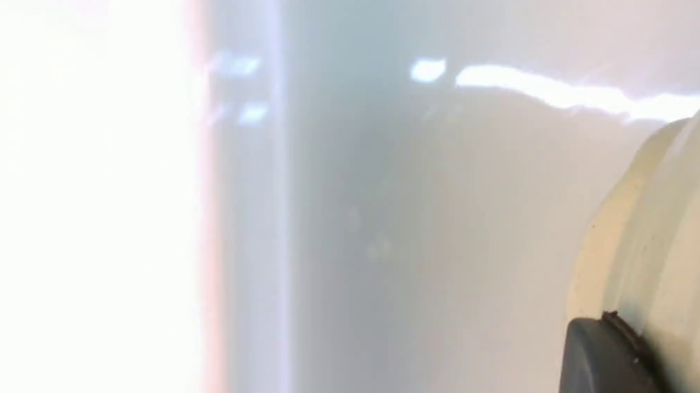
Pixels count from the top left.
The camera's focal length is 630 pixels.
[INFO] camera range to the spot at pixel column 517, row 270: 302 mm
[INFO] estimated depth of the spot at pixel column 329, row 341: 297 mm
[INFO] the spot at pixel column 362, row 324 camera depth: 298 mm
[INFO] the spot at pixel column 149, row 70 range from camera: 293 mm
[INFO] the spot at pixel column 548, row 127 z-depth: 294 mm
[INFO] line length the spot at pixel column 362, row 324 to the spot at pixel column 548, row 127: 129 mm
